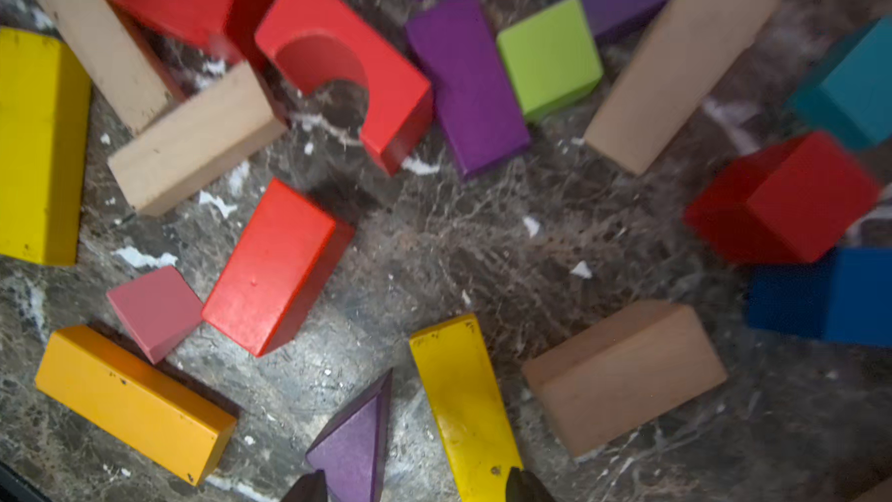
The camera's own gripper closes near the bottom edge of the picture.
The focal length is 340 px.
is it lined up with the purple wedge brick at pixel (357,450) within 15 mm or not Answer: No.
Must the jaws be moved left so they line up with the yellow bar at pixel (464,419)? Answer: No.
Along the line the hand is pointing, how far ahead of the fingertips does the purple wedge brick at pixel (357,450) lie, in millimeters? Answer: About 30 mm.
